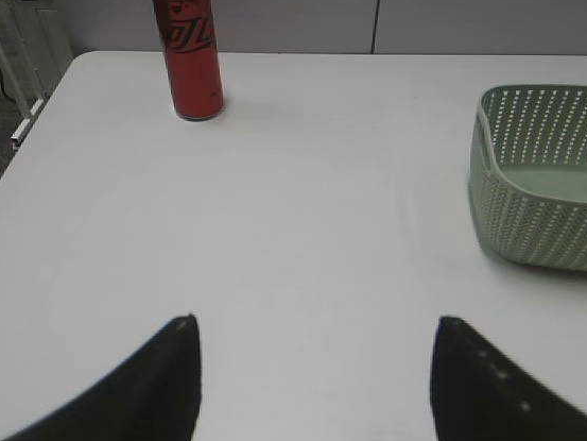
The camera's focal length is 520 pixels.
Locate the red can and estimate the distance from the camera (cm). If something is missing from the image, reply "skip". (188, 48), 51.2 cm
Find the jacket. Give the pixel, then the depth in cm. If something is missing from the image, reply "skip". skip
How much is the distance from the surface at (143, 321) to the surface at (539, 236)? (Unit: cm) about 30.4 cm
